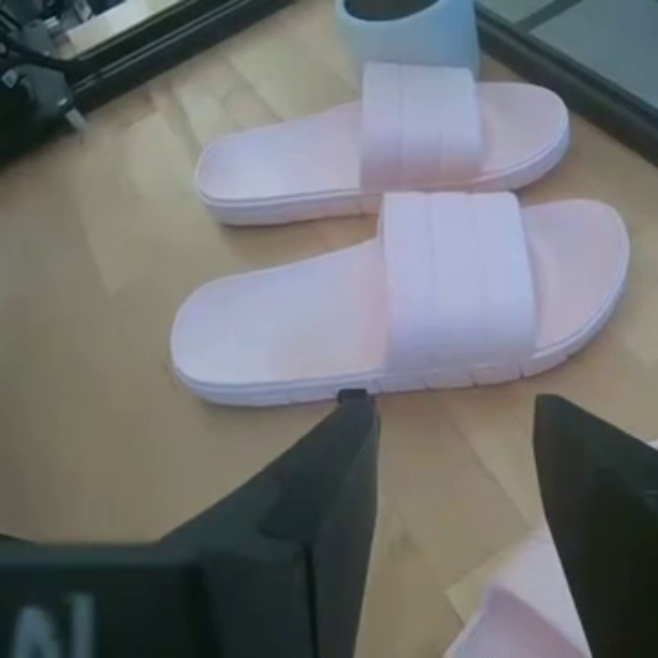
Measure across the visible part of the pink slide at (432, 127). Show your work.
Physical span ~ 25.3 cm
Endpoints: (197, 165), (564, 107)
Span in the image = sqrt((564 - 197)**2 + (165 - 107)**2) = 372 px
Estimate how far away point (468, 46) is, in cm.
41.6
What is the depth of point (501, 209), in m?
0.30
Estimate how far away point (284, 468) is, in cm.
7.5
